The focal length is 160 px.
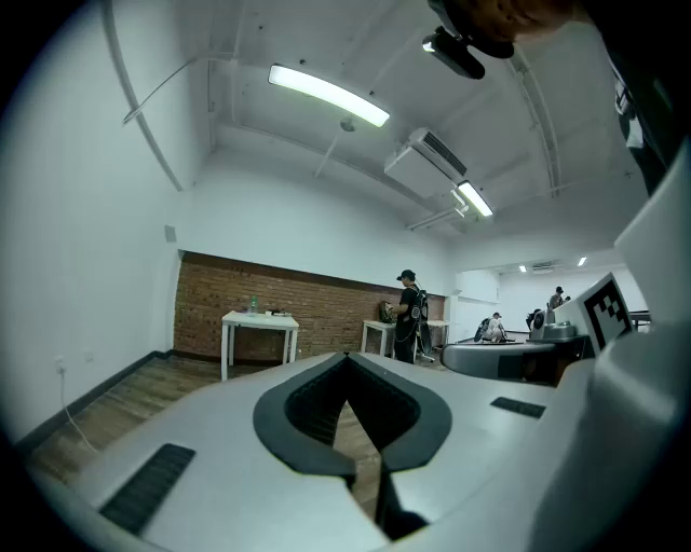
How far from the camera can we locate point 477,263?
11.293 feet

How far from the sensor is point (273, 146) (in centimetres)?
195.4

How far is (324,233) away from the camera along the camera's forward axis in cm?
250.0

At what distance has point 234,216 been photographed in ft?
6.24

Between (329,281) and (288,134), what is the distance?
236.7cm

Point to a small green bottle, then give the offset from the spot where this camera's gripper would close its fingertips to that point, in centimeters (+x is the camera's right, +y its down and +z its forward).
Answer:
(253,305), offset (-105.1, 30.1, 161.0)

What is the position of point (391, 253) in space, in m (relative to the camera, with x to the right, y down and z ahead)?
(0.923, -0.413, 3.123)

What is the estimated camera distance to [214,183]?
176.3cm

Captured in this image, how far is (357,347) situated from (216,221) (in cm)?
292.7

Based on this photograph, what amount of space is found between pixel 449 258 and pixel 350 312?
133.94 inches

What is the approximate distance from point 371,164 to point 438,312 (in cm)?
383.0

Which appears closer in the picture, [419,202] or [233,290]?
[233,290]

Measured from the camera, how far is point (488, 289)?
4.94 metres

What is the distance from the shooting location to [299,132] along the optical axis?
6.111ft

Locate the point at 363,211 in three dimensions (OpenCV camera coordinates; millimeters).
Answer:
(351, -1168, 2896)

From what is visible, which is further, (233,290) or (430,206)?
(430,206)

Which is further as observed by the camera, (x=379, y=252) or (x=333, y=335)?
(x=379, y=252)

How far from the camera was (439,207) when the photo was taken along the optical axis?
10.526 feet
